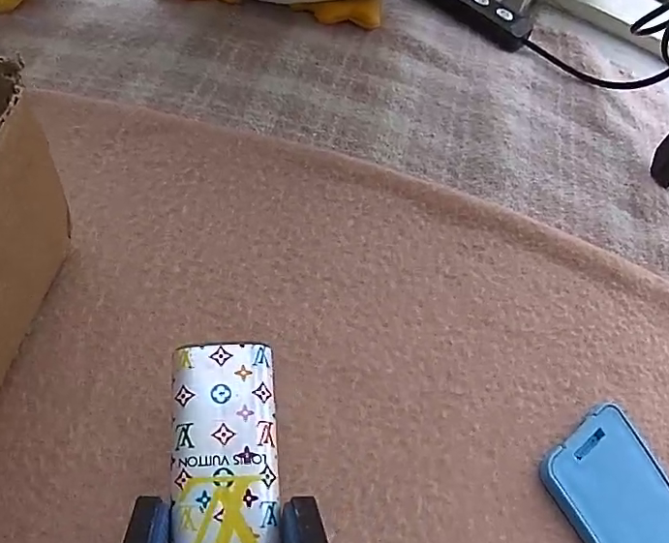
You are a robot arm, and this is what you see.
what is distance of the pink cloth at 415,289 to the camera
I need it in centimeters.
about 18.3 cm
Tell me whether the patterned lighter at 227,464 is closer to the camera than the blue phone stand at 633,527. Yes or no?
yes
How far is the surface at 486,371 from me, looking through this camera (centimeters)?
about 17.2 cm
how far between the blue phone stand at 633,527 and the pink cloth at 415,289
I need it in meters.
about 0.099 m
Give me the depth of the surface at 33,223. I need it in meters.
about 0.135 m
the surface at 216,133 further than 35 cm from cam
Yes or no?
no
